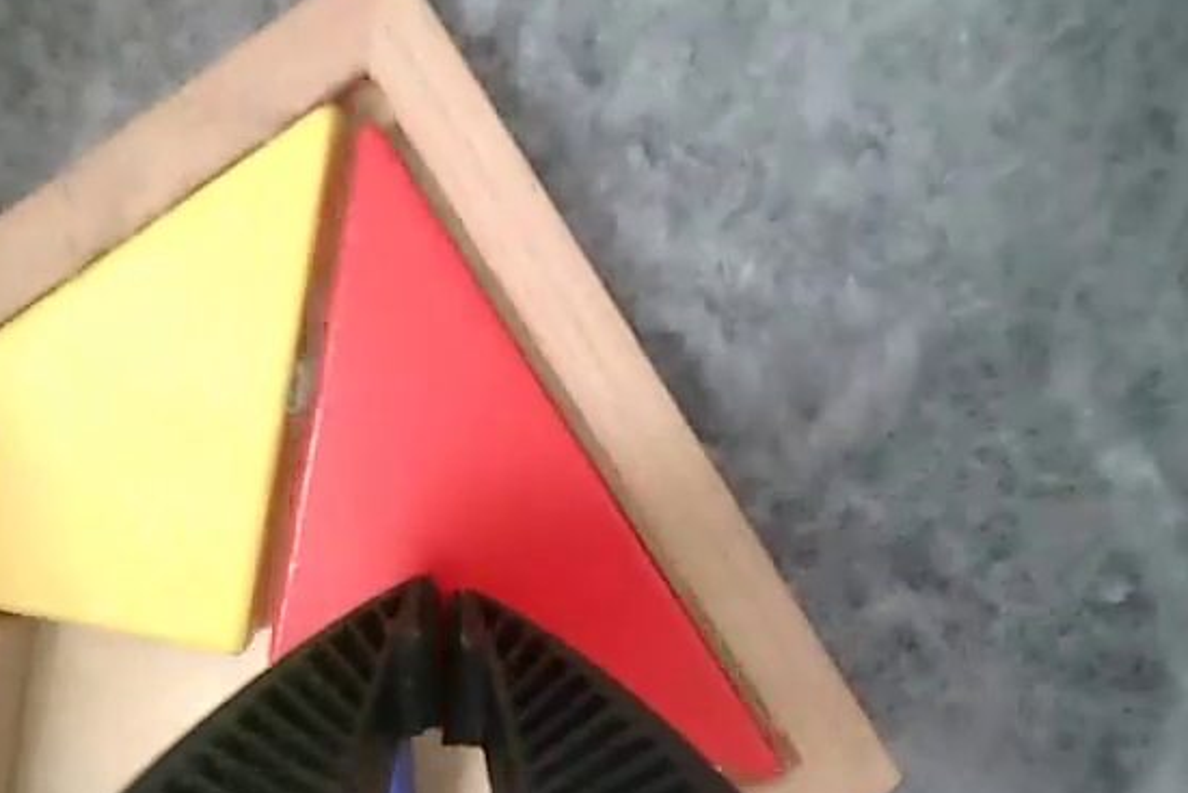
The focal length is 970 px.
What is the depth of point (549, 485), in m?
0.123
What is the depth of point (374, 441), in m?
0.122
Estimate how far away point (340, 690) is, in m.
0.106
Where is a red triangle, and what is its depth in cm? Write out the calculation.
Location: (456, 463)
Opposite edges: (272, 642), (579, 444)
Apparent size = √((579 - 272)² + (642 - 444)²) = 365 px
Actual size ≈ 4.8 cm
Distance from the camera = focal length × actual size / apparent size = 970 × 4.8 / 365 = 12.8 cm
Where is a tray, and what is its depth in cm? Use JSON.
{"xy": [605, 331], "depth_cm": 12.1}
